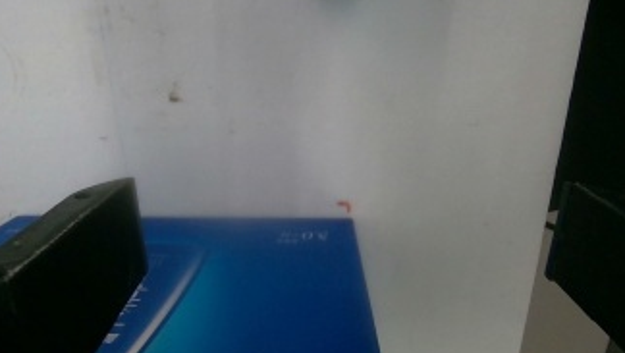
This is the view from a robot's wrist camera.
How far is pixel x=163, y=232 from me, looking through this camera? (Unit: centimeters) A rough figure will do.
28 centimetres.
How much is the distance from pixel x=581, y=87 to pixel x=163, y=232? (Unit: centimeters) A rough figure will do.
29 centimetres.
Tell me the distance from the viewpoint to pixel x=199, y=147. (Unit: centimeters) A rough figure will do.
28 centimetres.
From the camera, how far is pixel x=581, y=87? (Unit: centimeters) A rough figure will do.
27 centimetres.
